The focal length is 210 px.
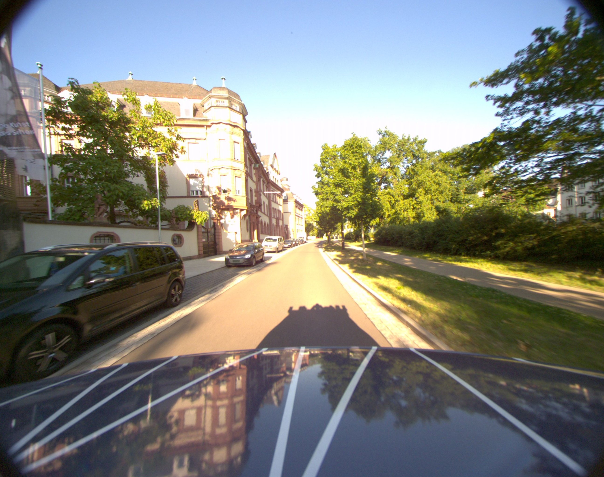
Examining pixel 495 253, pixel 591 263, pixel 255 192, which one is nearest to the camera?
pixel 591 263

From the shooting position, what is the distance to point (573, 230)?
6.87 m

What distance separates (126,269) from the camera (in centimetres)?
400

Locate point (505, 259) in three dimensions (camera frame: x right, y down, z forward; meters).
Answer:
(8.35, 0.76, 8.74)

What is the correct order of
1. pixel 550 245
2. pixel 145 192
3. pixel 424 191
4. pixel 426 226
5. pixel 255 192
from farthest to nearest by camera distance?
pixel 255 192 > pixel 424 191 > pixel 426 226 > pixel 145 192 > pixel 550 245

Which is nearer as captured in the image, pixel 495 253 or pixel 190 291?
pixel 190 291

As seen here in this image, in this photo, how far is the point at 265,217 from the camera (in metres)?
43.2

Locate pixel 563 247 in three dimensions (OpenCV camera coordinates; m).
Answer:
(8.75, 0.22, 7.13)

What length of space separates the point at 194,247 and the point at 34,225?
10340 millimetres

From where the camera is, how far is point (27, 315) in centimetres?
251

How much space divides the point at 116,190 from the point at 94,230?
239 cm

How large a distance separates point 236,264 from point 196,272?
2095 millimetres

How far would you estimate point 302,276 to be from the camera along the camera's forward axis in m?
9.37

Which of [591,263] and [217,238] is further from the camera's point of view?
[217,238]

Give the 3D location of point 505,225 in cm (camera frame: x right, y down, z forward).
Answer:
(841, -66, 882)

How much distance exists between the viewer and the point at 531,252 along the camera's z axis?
27.8 feet

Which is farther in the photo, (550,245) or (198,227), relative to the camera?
(198,227)

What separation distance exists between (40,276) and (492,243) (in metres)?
15.4

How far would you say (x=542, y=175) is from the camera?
704cm

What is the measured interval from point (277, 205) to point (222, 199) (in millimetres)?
32336

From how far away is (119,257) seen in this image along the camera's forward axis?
397 centimetres

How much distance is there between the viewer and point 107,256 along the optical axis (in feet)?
12.6

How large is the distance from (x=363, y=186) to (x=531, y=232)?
22.6 feet
